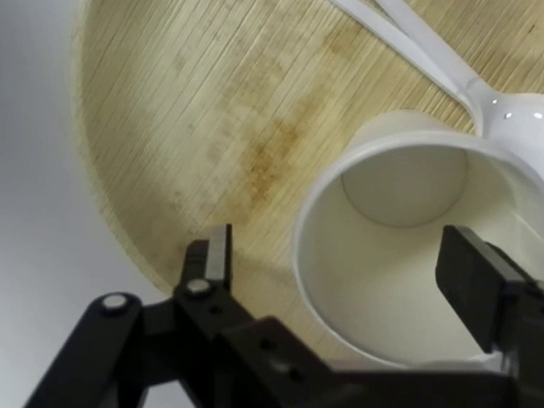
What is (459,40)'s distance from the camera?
213 millimetres

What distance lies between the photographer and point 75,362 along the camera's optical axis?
9.3 centimetres

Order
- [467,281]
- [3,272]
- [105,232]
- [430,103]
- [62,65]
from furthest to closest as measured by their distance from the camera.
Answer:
[3,272] > [105,232] > [62,65] > [430,103] > [467,281]

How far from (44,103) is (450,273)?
25.0 centimetres

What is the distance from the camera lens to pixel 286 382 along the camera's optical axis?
0.084m

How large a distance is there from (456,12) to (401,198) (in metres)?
0.085

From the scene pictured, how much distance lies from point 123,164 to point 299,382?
189 mm

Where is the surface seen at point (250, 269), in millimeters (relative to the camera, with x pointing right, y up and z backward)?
(-12, -35, -272)

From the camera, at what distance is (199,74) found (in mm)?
241

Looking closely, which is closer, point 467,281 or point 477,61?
point 467,281

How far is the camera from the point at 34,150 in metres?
0.309

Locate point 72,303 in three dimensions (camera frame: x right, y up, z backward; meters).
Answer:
(-0.138, -0.068, -0.338)

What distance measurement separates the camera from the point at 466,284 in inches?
6.13

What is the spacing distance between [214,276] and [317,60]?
0.137m

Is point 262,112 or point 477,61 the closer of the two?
point 477,61

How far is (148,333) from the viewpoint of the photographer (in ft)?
0.372

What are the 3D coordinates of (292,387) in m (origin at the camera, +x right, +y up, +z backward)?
(0.003, -0.030, -0.083)

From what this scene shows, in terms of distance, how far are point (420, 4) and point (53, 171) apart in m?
0.232

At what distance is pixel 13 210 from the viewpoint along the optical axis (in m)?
0.327

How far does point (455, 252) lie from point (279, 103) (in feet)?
0.373

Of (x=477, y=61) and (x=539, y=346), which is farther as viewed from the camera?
(x=477, y=61)

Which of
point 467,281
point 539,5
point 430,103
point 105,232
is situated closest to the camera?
point 467,281

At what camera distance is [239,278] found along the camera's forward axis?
0.894ft
